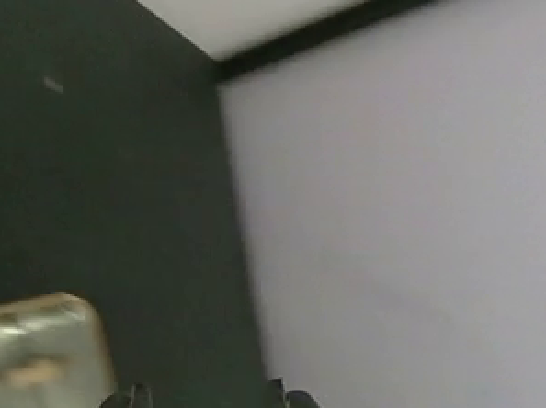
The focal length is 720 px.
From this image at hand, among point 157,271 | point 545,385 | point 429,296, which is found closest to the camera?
point 157,271

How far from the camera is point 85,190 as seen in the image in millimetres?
543

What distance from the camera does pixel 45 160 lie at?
1.662 ft

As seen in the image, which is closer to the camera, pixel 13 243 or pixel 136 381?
pixel 13 243

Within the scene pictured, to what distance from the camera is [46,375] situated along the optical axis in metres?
0.425

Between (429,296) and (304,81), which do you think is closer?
(429,296)

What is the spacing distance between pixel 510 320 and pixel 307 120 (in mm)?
316

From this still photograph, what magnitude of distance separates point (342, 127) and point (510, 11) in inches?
8.53

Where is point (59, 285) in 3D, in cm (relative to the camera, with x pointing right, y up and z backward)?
(-14.7, -5.6, -48.6)

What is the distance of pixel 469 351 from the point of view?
73.3 cm

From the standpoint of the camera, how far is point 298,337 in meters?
0.804

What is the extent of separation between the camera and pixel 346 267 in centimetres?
80.3

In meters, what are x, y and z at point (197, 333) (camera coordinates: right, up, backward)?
(-0.068, -0.114, -0.639)

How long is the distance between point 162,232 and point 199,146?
0.146 m

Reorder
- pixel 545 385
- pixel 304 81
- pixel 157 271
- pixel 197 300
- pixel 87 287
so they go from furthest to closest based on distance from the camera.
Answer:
pixel 304 81
pixel 545 385
pixel 197 300
pixel 157 271
pixel 87 287

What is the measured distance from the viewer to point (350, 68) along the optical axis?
2.810 feet

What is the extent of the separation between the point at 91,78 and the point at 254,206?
0.320 m

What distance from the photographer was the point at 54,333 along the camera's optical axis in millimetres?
426

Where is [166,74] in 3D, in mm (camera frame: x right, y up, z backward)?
(-110, 133, -728)

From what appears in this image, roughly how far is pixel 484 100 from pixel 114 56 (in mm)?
394

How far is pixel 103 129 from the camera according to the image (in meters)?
0.588

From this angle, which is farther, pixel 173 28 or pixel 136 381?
pixel 173 28

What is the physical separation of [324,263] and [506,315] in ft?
0.639
